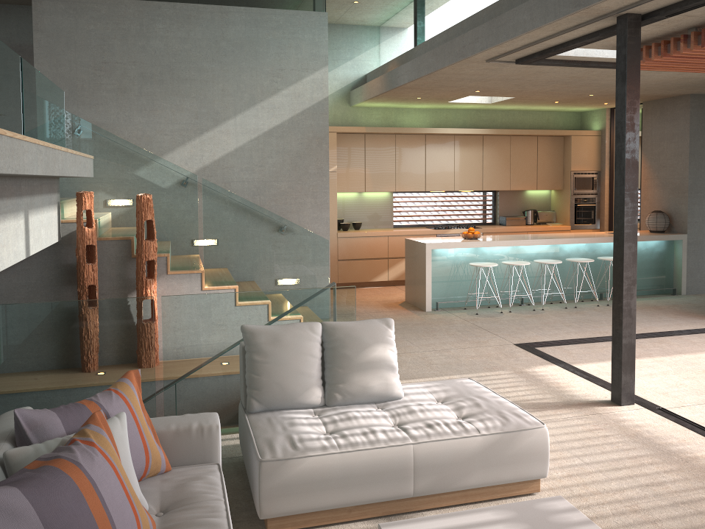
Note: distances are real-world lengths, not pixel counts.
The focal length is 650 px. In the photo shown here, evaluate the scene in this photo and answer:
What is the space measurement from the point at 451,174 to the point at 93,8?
6083mm

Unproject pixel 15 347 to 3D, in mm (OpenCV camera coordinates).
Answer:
(-2104, 516, 4130)

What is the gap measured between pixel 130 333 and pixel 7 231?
99 cm

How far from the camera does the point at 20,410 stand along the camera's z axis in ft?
8.30

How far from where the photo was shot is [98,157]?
19.9ft

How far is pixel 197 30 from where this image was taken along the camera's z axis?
24.3ft

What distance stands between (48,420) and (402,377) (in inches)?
143

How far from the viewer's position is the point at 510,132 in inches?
426

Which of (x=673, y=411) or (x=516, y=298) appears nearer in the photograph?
(x=673, y=411)

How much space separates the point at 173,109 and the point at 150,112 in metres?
0.26

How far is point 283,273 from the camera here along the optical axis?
21.9 feet

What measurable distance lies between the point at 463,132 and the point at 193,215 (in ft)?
18.7

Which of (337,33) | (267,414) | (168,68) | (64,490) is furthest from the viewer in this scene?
(337,33)

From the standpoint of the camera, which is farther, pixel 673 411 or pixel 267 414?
pixel 673 411

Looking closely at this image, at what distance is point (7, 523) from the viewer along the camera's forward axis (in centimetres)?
194

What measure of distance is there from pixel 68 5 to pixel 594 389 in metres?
6.63

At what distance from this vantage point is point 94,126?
19.8 feet

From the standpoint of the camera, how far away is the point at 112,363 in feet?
14.1

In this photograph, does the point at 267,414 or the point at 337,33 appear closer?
the point at 267,414

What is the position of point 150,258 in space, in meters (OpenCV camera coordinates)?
(-1.87, -0.06, 6.04)

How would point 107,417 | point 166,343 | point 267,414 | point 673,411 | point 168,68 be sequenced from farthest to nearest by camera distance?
point 168,68, point 673,411, point 166,343, point 267,414, point 107,417

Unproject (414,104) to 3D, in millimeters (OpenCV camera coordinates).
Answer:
(1016, -2606, 10452)

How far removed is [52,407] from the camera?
13.9 ft
